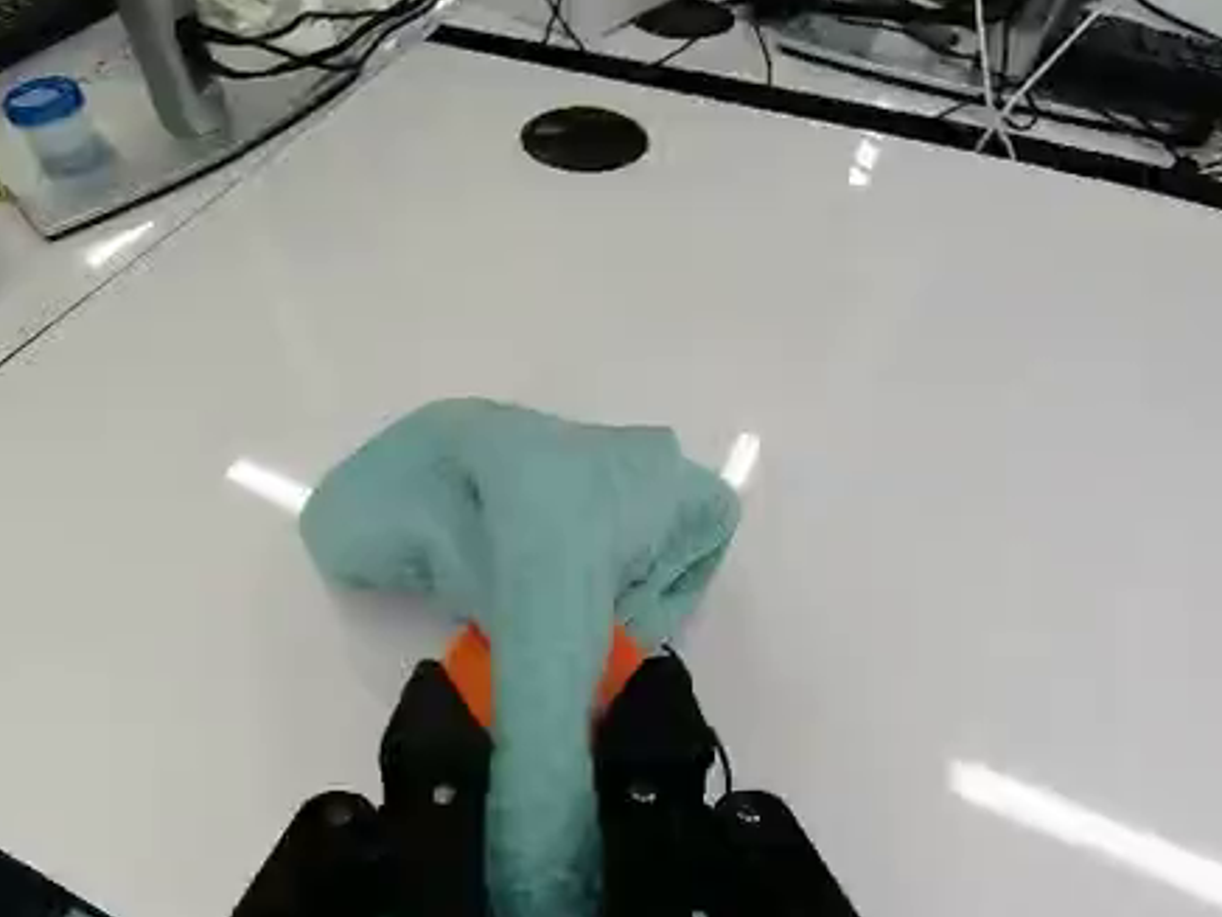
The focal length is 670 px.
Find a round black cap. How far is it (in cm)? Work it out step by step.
Location: (581, 136)
Endpoints: (519, 140), (648, 140)
Span in the image = 648 - 519 = 129 px
Real span: about 9.0 cm
Distance = focal length * real span / span in the image = 670 * 9.0 / 129 = 46.7 cm
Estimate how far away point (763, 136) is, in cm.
47.0
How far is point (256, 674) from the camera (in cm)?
24.6
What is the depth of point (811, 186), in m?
0.433
